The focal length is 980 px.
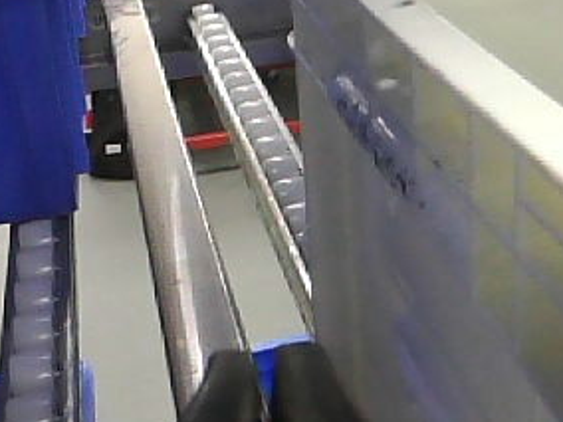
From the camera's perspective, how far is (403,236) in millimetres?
276

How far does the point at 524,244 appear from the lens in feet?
0.630

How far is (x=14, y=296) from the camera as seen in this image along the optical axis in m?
0.553

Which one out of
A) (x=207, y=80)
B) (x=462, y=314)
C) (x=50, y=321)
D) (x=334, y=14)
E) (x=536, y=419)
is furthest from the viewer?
(x=207, y=80)

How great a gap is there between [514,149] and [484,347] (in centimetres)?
6.3

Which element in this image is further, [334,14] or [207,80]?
[207,80]

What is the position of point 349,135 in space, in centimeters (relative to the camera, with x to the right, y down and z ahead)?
(2.2, -2.4, 31.6)

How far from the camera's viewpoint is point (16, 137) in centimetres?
58.1

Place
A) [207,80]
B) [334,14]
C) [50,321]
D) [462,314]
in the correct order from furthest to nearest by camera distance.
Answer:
[207,80]
[50,321]
[334,14]
[462,314]

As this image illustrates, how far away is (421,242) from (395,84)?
1.75 inches

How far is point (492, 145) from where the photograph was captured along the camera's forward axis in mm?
194

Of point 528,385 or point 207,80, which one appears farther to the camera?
point 207,80

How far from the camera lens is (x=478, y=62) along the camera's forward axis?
8.44 inches

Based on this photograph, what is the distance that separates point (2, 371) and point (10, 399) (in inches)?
0.87

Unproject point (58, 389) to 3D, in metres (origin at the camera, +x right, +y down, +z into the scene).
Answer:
(-0.111, 0.089, 0.492)

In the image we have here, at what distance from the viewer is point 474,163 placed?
206 mm

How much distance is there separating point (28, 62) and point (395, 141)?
1.173ft

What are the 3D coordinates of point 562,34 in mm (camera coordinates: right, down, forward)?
(115, -72, 402)

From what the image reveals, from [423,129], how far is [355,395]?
169 millimetres

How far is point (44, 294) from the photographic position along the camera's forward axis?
556mm

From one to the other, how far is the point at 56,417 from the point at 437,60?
1.048 feet

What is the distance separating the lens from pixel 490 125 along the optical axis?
0.633 feet

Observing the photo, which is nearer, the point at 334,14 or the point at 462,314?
the point at 462,314
